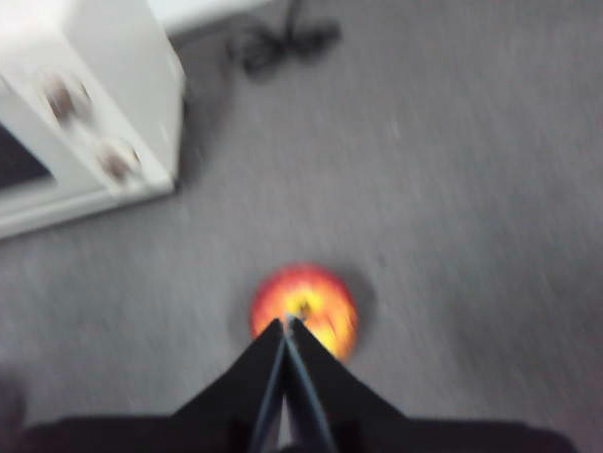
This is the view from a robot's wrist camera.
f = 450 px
To bring the tool in line with the apple, nudge it right.
Along the gripper's pointing direction, the apple lies ahead of the fingertips by 148 mm.
